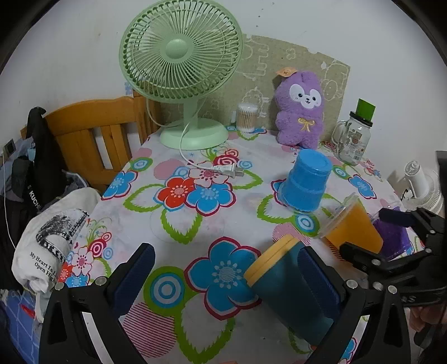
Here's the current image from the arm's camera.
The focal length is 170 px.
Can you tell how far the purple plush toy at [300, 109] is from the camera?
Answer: 13.9 inches
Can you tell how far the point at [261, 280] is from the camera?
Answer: 5.0 inches
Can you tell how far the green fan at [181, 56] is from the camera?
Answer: 7.7 inches
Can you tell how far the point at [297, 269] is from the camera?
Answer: 4.8 inches
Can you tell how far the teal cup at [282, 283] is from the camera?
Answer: 4.7 inches
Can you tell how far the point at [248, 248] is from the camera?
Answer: 7.8 inches
